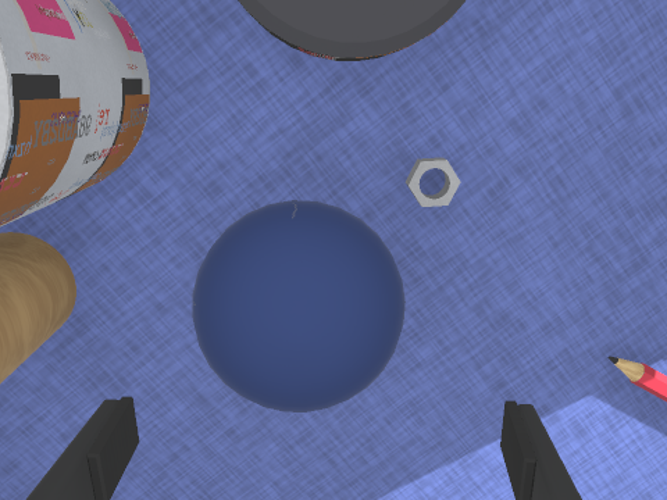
Give me the depth of pixel (x=61, y=35). No need to be exact. Spell it out.
=> fifteen centimetres
How far does the can near (x=22, y=109) lie from the point of view of this shot? No need to be exact. Spell it out.
=> twelve centimetres
Tell me how far into the scene the ball near (x=298, y=306) sits, measured from the camera. No need to be exact. Spell it out.
=> seventeen centimetres
What's the depth to the nut near (x=443, y=193)? No need to be exact. Spell it out.
=> twenty-three centimetres
I want to know how far the can near (x=22, y=109) is from pixel (x=89, y=265). No need to be exact. Spell it out.
=> twelve centimetres
What is the depth value of pixel (x=191, y=75)? No need to be exact. Spell it out.
=> twenty-two centimetres
what is distance of pixel (x=89, y=265) to the camera
No need to be exact. Spell it out.
=> twenty-four centimetres
I need to know which of pixel (x=20, y=157) and pixel (x=338, y=250) is farther from the camera.
=> pixel (x=338, y=250)
